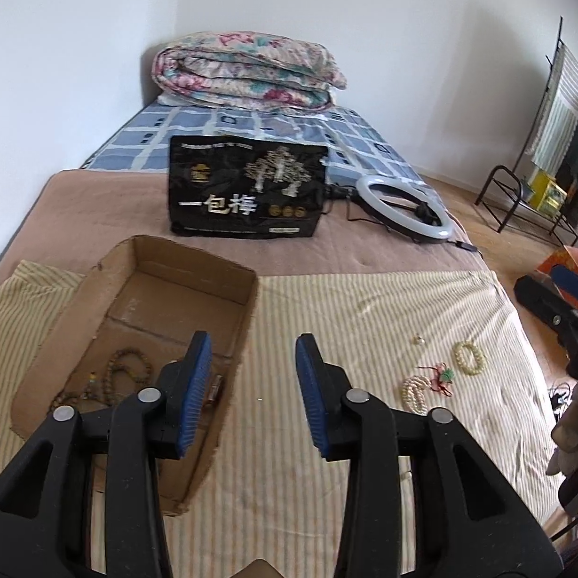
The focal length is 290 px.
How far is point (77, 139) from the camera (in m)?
0.563
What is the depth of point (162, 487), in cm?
19.4
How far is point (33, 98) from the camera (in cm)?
34.9
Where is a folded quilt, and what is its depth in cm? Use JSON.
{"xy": [245, 76], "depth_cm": 92.5}
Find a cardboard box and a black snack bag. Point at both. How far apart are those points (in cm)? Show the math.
Cardboard box: at (245, 290), depth ≈ 33.5 cm
Black snack bag: at (248, 193), depth ≈ 42.0 cm
Difference in the image plane ≈ 13.5 cm
Depth difference = 42.0 − 33.5 = 8.5 cm
Distance = √(difference in the image plane² + depth difference²) = √(13.5² + 8.5²) = 16.0 cm
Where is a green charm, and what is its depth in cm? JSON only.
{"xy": [443, 376], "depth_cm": 30.7}
